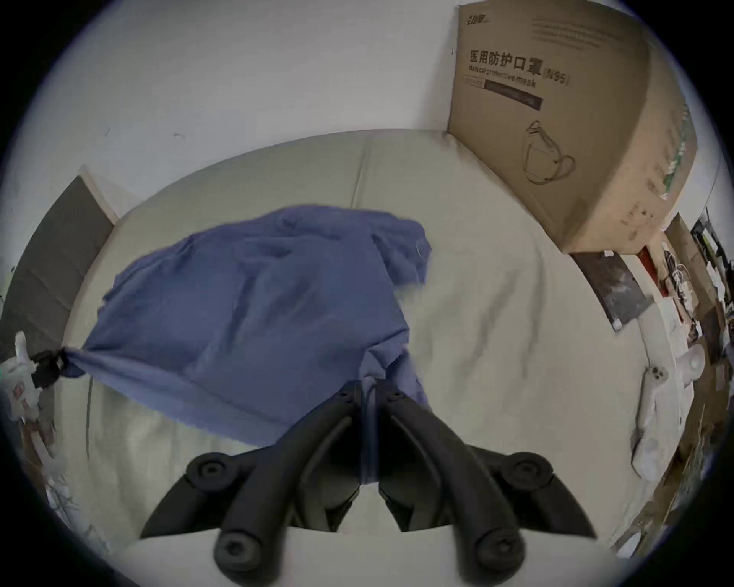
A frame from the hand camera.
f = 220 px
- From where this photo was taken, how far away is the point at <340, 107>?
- around 0.51 m
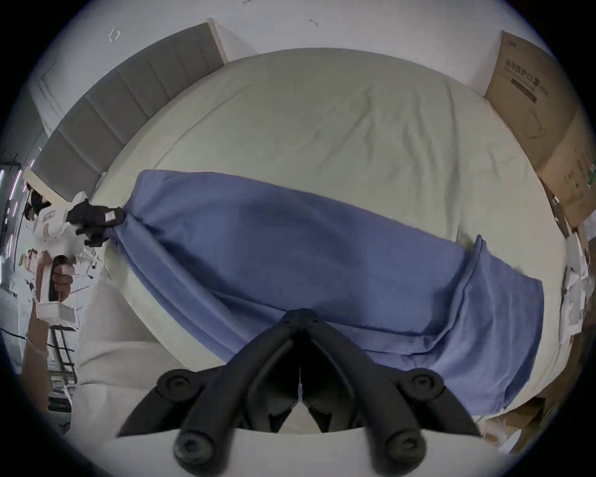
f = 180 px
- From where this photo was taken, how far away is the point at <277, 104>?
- around 0.26 m
